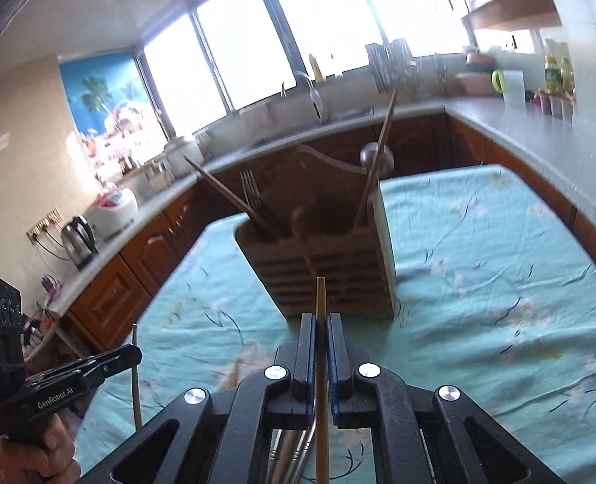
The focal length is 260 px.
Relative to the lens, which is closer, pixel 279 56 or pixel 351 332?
pixel 351 332

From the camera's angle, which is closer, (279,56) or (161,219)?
(161,219)

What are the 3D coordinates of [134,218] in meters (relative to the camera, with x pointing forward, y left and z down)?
(1.234, 0.900, -0.136)

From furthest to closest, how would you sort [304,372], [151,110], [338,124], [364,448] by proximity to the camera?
[151,110], [338,124], [364,448], [304,372]

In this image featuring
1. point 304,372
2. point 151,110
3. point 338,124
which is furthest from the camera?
point 151,110

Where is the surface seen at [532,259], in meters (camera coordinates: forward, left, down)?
(0.230, -0.294, 0.018)

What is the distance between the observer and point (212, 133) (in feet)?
6.172

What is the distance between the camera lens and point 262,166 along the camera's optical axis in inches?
53.43

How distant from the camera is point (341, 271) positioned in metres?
0.250

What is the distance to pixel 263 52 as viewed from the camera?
62.89 inches

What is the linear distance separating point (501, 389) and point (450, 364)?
0.058 m

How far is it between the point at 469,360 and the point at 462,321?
0.157 ft

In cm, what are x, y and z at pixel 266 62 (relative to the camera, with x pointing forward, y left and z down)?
(164.1, 26.2, -136.0)

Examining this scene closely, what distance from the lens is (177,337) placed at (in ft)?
1.212

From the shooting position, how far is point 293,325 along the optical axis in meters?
0.313

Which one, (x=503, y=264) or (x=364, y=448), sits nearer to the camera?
(x=364, y=448)

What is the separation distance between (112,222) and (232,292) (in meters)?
1.075

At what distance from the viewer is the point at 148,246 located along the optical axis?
3.705 feet

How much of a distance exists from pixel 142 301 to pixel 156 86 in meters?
2.023

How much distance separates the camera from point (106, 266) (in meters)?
0.896

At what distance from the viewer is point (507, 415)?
0.124 m

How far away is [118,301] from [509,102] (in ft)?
6.162

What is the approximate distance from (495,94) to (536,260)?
132.1cm
